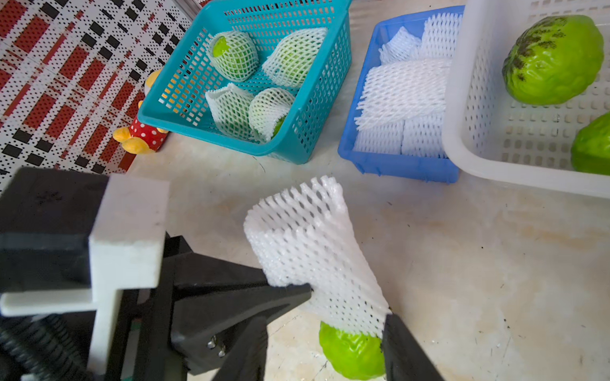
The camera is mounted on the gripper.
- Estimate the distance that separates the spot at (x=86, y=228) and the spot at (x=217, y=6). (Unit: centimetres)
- ~56 cm
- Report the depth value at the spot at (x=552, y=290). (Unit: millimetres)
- ~225 mm
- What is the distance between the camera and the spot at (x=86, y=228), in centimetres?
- ~9 cm
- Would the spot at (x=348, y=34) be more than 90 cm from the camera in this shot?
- nope
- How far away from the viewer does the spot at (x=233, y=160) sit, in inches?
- ~19 in
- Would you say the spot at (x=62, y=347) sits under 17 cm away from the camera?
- yep
